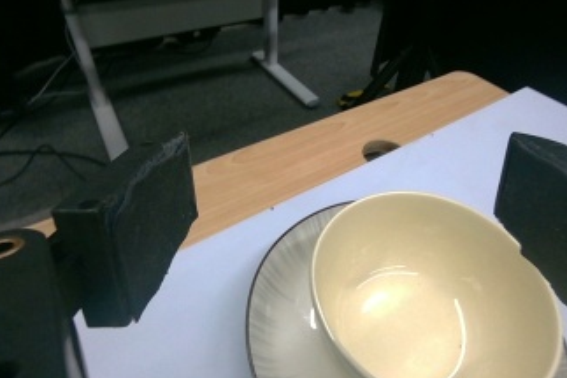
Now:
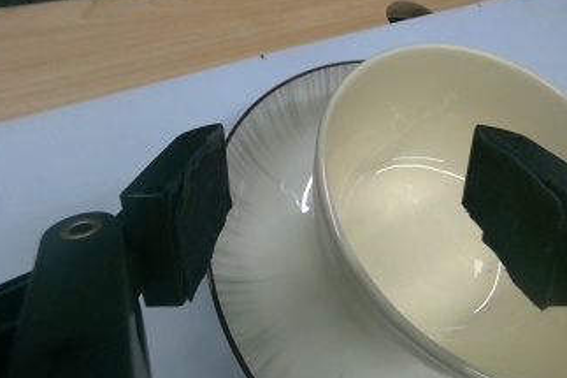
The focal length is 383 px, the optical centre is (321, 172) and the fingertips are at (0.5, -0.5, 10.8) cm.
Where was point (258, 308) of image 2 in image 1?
out of view
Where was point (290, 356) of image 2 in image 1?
out of view
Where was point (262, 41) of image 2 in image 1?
[271, 194]
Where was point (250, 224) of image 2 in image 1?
[277, 336]
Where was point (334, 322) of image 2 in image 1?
out of view
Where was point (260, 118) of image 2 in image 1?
[275, 257]
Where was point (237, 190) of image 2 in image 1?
[265, 311]
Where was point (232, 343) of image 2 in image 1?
out of view
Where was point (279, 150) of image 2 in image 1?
[292, 278]
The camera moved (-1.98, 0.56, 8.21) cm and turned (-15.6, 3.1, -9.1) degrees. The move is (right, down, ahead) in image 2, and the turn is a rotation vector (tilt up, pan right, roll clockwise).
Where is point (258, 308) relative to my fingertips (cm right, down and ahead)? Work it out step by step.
Match in image 1: out of view, so can't triangulate
Depth by eye ≈ 14.2 cm
Right of the camera = (x - centre x) * depth / focal length = (258 - 321) * 14.2 / 383 = -2.3 cm
Down from the camera = (y - centre y) * depth / focal length = (308 - 172) * 14.2 / 383 = 5.0 cm
From the fingertips = (right, down, depth) - fingertips = (-2.3, 5.0, 14.2) - (0.5, -0.5, 10.8) = (-2.8, 5.5, 3.4) cm
If I closed now, would that point be between the fingertips? no
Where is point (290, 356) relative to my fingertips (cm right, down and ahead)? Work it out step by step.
Match in image 1: out of view, so can't triangulate
Depth by eye ≈ 13.6 cm
Right of the camera = (x - centre x) * depth / focal length = (290 - 321) * 13.6 / 383 = -1.1 cm
Down from the camera = (y - centre y) * depth / focal length = (356 - 172) * 13.6 / 383 = 6.5 cm
From the fingertips = (right, down, depth) - fingertips = (-1.1, 6.5, 13.6) - (0.5, -0.5, 10.8) = (-1.6, 7.0, 2.8) cm
If I closed now, would that point be between the fingertips? no
